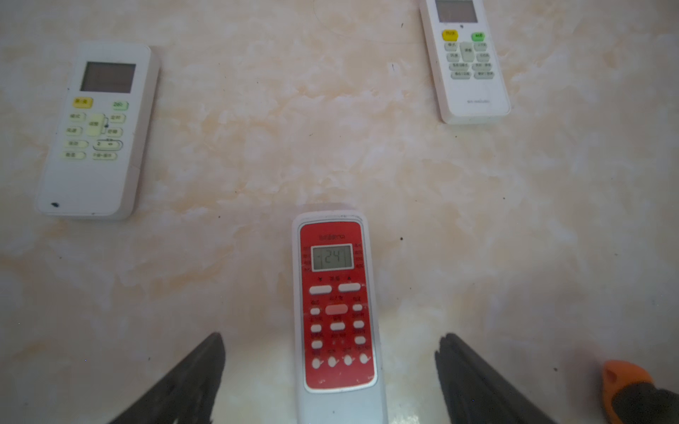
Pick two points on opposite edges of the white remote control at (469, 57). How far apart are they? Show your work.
Physical span ≈ 5.8 cm
Endpoints: (431, 65), (495, 52)
Span in pixels = sqrt((495 - 431)^2 + (65 - 52)^2) = 65 px
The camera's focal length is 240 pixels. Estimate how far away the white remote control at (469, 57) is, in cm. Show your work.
Depth = focal length * physical span / span in pixels = 240 * 5.8 / 65 = 21.4 cm
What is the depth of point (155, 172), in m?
0.182
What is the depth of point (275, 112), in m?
0.200
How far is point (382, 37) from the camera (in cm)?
22.5
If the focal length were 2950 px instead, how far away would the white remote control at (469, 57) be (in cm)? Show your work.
Depth = focal length * physical span / span in pixels = 2950 * 5.8 / 65 = 263.2 cm
